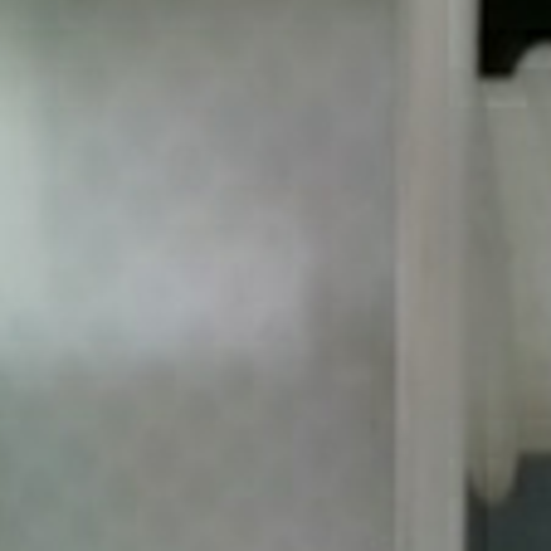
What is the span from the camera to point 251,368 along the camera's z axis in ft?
0.378

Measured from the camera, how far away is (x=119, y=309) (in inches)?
4.56

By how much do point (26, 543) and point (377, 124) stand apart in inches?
2.56

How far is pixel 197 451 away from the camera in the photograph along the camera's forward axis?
11.9 cm

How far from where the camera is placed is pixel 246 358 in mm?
115

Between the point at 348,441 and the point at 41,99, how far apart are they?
5.1cm

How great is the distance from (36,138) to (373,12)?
4.8 centimetres

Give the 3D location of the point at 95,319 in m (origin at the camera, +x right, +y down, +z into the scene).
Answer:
(-0.026, 0.004, 0.117)

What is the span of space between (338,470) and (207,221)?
2.9 cm

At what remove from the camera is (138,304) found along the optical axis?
4.54 inches

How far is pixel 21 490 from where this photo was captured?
0.404 ft

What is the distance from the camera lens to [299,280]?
0.112m

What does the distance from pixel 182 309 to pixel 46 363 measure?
0.068ft

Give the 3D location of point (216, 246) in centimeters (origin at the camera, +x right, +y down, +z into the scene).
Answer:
(-0.8, -0.2, 11.2)

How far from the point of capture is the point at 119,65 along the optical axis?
0.357 ft

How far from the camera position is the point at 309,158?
0.108 m

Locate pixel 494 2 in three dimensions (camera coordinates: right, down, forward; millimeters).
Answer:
(28, -19, 94)
